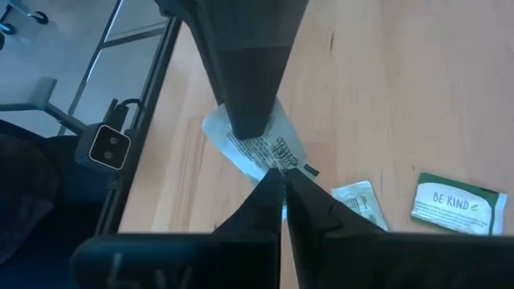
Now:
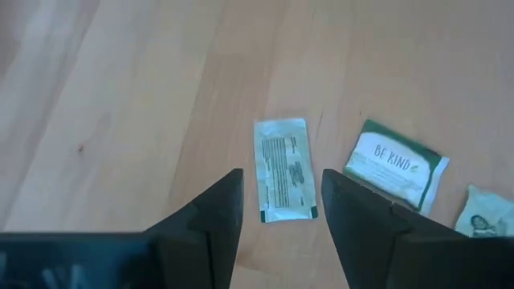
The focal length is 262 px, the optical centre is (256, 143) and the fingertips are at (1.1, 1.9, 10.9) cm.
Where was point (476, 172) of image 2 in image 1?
out of view
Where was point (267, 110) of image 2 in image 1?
[338, 179]
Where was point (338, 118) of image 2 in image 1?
[396, 175]
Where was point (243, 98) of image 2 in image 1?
[319, 173]
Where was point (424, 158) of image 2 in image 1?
[482, 197]
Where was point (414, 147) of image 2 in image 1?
[469, 189]
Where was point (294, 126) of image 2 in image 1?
[362, 187]
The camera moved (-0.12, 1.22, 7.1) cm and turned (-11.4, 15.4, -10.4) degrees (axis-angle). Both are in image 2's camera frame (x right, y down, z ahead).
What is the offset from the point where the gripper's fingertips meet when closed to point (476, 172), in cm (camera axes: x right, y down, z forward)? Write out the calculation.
Same point in image 1: out of view, so can't triangulate
Estimated depth: about 15.3 cm
Right of the camera: about 13.0 cm
Down from the camera: about 1.8 cm
Offset = (right, down, depth) - fingertips = (13.0, 1.8, 15.3) - (1.1, 1.9, 10.9) = (11.9, -0.1, 4.4) cm
Between the fingers? no
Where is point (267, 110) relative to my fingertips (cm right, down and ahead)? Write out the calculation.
Same point in image 1: (338, 179)
Lens distortion: small
With the camera's turn undone = (338, 179) rotated by (11.4, -15.4, 10.4) degrees = (262, 133)
Parallax in y = 133 - 110 = 23 px
Pixels from centre = 133 - 143 = -10 px
Depth = (focal length * move down - pixels from centre * move ahead) / parallax = (262 * 1.22 - (-10) * 7.1) / 23 = (319.64 - (-71)) / 23 = 390.64 / 23 = 17.0 cm
Right of the camera = (x - centre x) * depth / focal length = (267 - 256) * 17.0 / 262 = 0.7 cm
Down from the camera = (y - centre y) * depth / focal length = (110 - 143) * 17.0 / 262 = -2.1 cm
Offset = (right, down, depth) - fingertips = (0.7, -2.1, 17.0) - (1.1, 1.9, 10.9) = (-0.4, -4.0, 6.1) cm
Between the fingers? no
